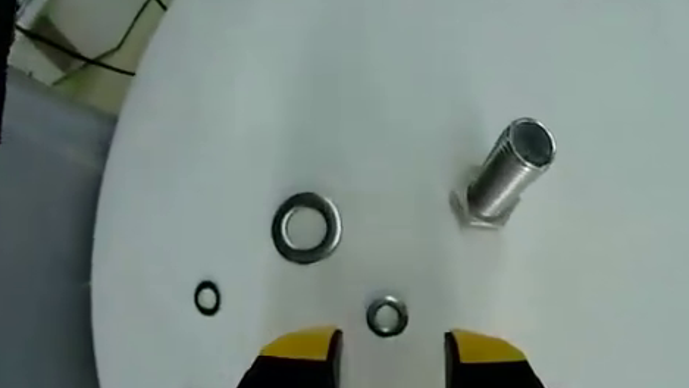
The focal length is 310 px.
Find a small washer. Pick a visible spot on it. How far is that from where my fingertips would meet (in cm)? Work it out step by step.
Where the fingertips would meet: pixel (389, 340), depth ≈ 12.5 cm
Small washer: pixel (387, 302), depth ≈ 13.8 cm
Forward = object depth - fingertip depth = 13.8 - 12.5 = 1.3 cm
Right of the fingertips ≈ -0.1 cm
Down from the fingertips ≈ -1.4 cm
Distance = sqrt(forward^2 + right^2 + down^2) = sqrt(1.3^2 + (-0.1)^2 + (-1.4)^2) = 1.9 cm
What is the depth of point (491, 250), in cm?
14.3
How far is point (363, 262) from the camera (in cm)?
14.4
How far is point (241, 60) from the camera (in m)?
0.19
